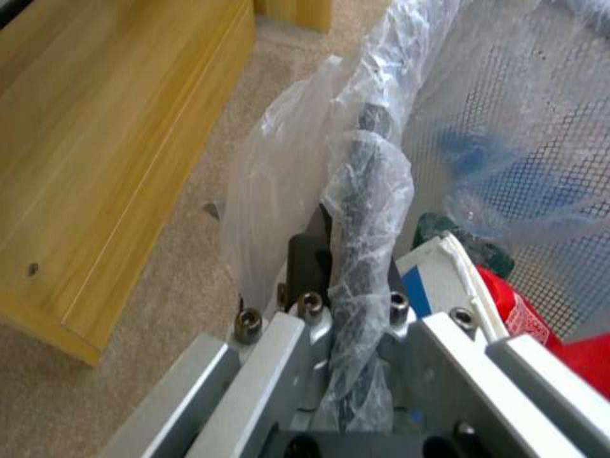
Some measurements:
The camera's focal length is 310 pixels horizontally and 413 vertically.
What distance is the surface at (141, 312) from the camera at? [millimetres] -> Approximately 433mm.
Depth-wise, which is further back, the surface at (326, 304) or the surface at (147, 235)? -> The surface at (147, 235).
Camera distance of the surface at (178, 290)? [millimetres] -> Approximately 449mm.
